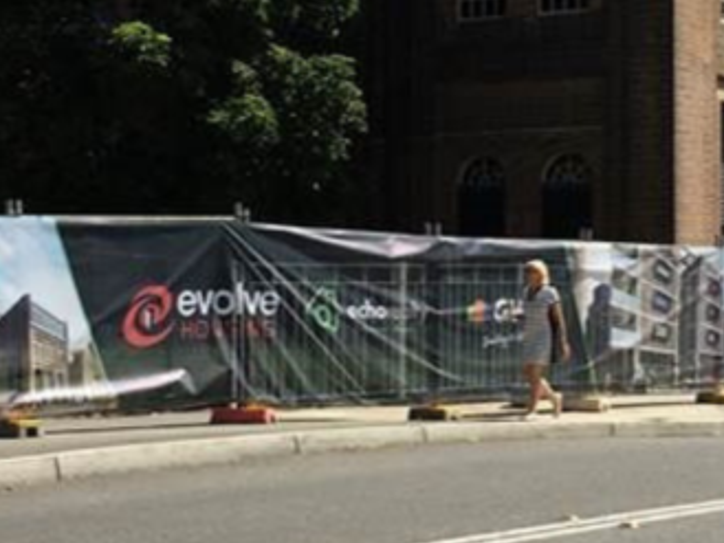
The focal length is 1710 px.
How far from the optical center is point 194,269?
52.5 ft

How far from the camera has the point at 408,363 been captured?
59.2 ft

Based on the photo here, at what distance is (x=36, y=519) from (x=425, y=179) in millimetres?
23826

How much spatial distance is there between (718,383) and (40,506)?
1169cm

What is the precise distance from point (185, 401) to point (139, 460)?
7.80ft

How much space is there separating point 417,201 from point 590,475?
21.7 metres

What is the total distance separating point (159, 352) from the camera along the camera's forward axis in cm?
1585

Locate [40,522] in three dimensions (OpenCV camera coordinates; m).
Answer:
(-2.04, 1.59, 11.07)

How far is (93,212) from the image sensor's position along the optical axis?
29.9 meters

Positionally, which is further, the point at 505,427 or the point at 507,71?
the point at 507,71

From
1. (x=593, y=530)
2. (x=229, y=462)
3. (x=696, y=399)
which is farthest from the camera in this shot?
(x=696, y=399)

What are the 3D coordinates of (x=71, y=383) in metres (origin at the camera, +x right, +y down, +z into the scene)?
(-2.55, 0.98, 15.25)

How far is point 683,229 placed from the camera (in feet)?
102

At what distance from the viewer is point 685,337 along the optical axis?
2095 centimetres

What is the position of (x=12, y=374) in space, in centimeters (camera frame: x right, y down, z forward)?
(-298, 88, 1484)

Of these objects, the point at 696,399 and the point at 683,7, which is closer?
the point at 696,399

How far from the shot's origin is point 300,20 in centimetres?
3028

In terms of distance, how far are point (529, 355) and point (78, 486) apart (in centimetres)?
577

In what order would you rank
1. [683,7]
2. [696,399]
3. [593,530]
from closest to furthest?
[593,530] → [696,399] → [683,7]

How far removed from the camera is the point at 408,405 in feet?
59.4

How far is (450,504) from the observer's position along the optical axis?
38.0 ft

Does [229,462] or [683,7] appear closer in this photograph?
[229,462]

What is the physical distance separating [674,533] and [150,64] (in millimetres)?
19200
